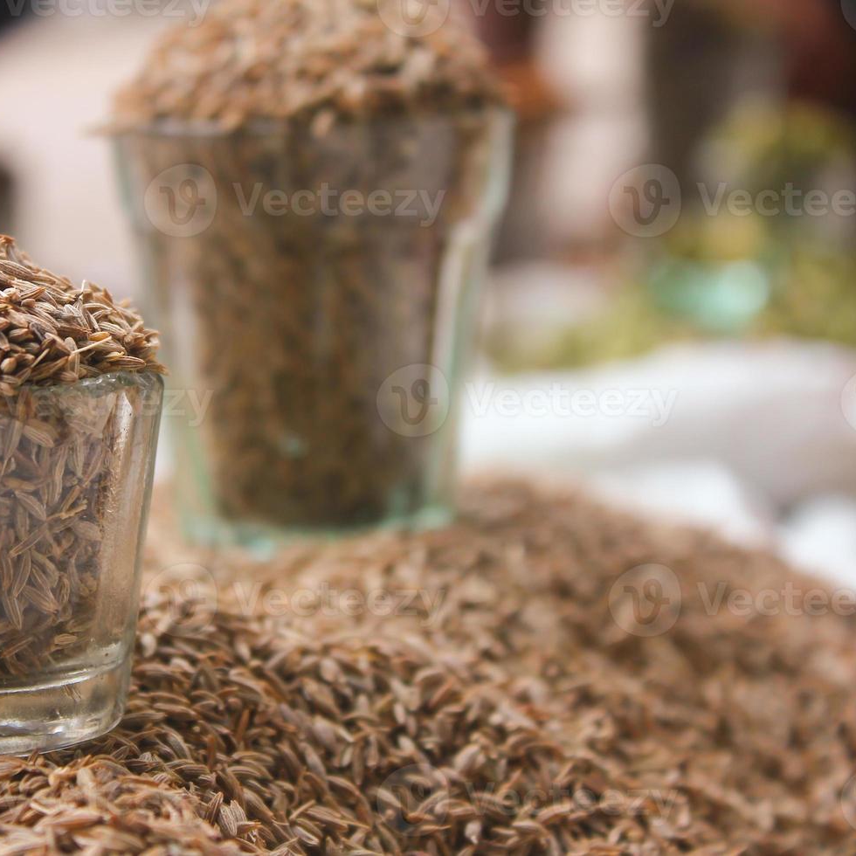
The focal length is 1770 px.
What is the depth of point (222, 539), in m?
0.289
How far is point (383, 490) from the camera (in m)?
0.285
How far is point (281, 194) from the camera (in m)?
0.271
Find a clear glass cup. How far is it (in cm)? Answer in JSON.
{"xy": [314, 311], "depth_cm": 27.5}
